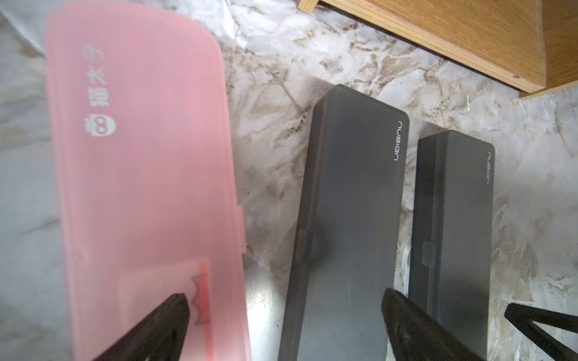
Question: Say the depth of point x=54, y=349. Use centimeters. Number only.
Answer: 9.5

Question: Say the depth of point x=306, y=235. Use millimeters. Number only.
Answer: 120

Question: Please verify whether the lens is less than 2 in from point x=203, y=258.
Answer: no

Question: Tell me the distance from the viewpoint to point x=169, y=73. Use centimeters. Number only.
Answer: 9.9

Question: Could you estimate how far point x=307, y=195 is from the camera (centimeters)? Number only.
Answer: 13.1

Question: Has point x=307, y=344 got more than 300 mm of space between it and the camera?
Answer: no

